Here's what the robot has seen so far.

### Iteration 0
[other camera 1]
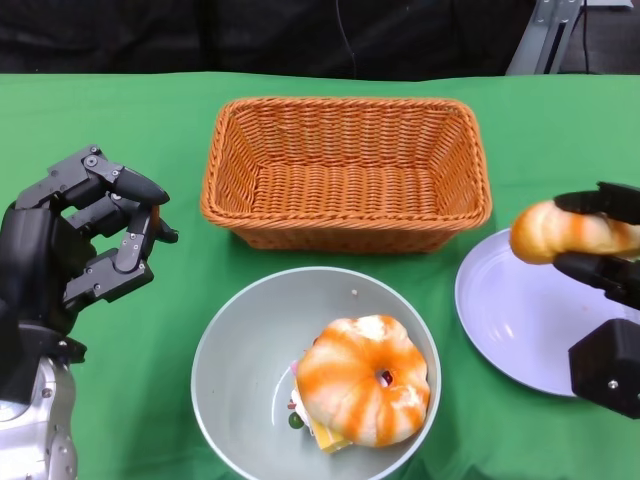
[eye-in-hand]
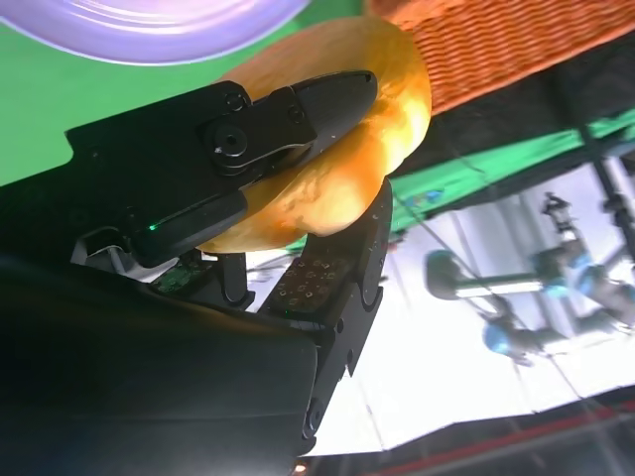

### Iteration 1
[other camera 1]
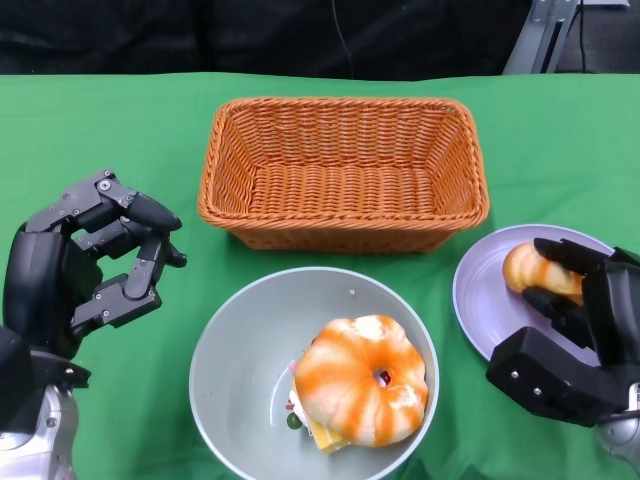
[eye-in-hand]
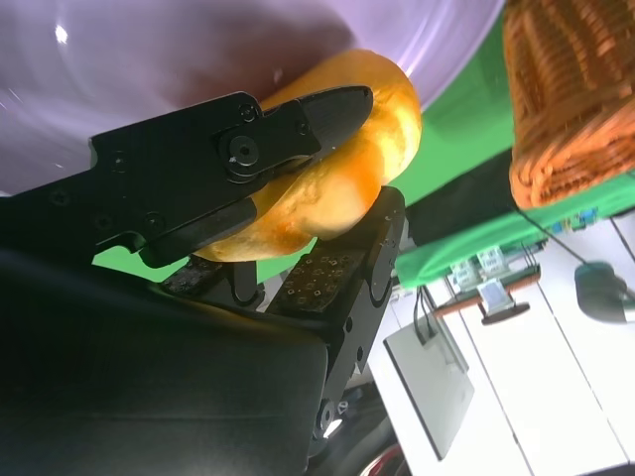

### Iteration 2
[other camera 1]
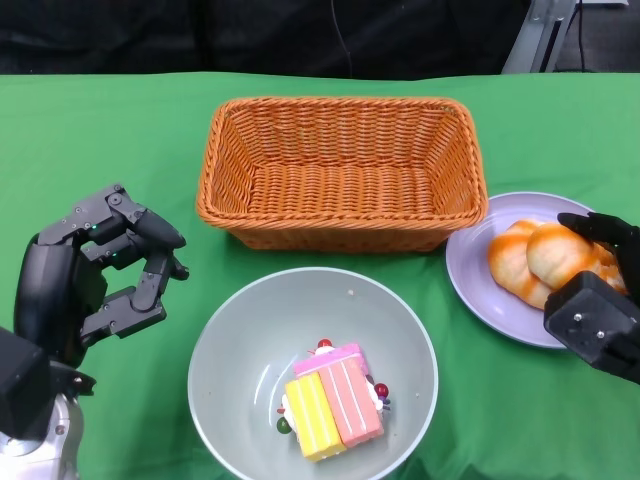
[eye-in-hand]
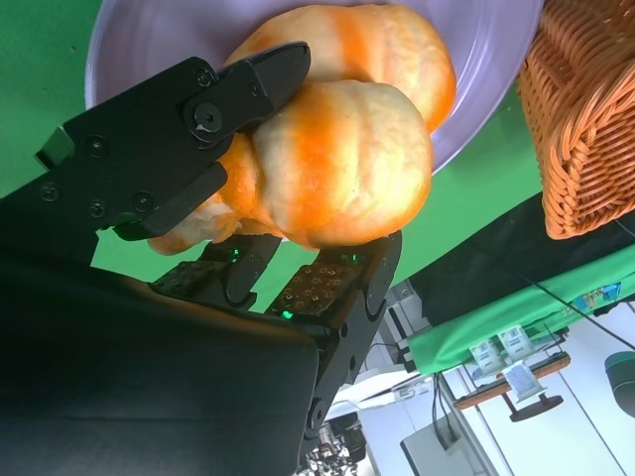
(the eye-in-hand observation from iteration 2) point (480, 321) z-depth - 69.4 cm
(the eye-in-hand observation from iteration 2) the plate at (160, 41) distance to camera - 11.7 cm
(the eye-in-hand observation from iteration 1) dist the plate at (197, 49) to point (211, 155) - 8.1 cm
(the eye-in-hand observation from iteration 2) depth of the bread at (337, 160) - 9.6 cm
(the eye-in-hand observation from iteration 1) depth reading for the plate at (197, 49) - 13.8 cm
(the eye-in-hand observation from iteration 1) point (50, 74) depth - 12.7 cm
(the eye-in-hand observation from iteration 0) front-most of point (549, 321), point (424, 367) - point (549, 321)
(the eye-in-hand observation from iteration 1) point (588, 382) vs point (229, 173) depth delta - 162.5 cm
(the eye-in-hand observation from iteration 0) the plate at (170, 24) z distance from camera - 24.9 cm
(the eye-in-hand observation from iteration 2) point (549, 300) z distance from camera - 65.8 cm
